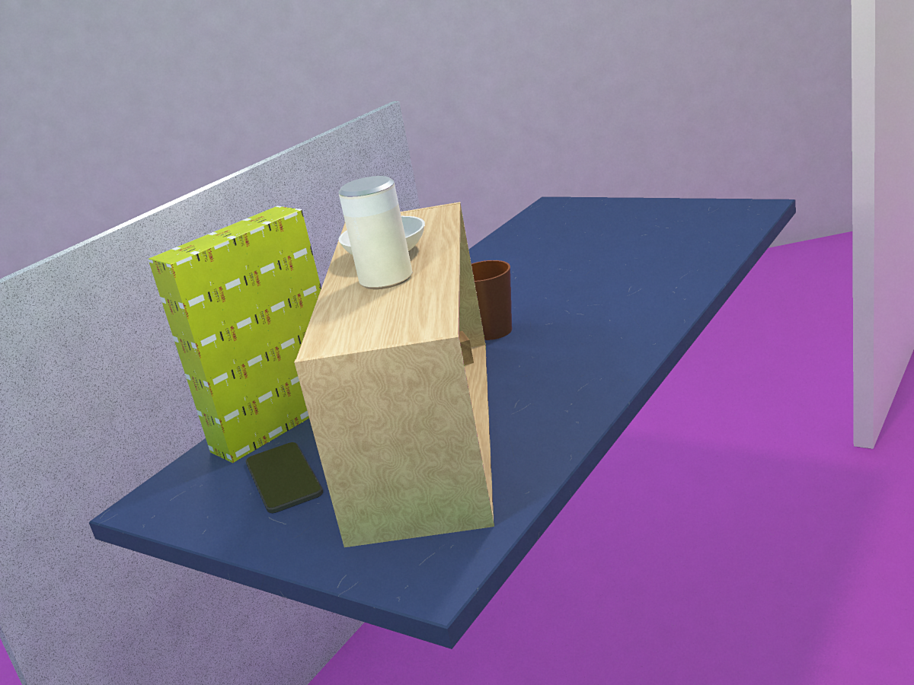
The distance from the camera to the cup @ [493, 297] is 1.5 m.
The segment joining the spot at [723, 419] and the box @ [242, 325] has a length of 2.0 m.
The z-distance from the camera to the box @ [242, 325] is 1.3 m.
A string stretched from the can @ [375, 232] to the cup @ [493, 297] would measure 0.4 m.
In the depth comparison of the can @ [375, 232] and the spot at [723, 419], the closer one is the can @ [375, 232].
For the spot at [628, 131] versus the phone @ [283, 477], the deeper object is the spot at [628, 131].
